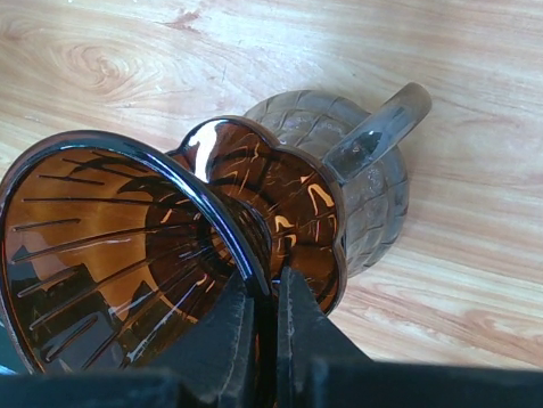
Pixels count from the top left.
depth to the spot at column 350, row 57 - 264 mm
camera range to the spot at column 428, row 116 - 259 mm
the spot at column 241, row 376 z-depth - 70 mm
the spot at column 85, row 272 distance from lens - 172 mm
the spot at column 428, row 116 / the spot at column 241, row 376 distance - 220 mm
